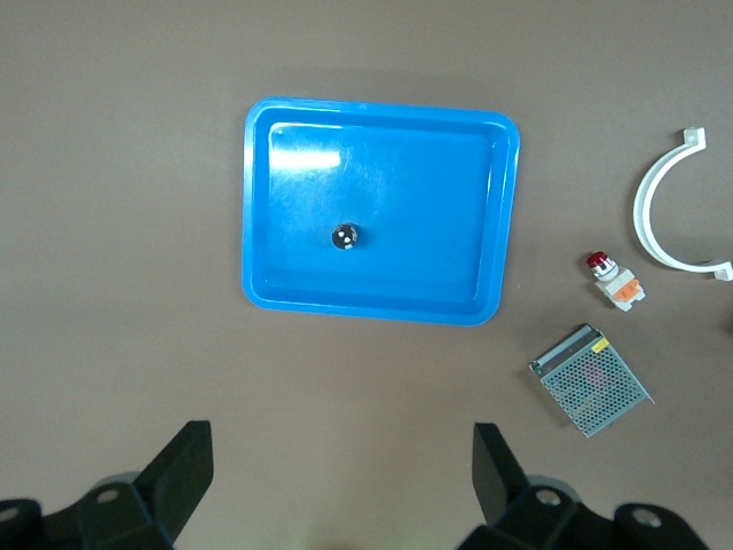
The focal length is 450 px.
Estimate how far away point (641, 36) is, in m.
0.530
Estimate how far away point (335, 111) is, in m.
0.528
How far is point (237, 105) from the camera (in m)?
0.559
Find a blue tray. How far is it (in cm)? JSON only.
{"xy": [420, 178], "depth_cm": 56.9}
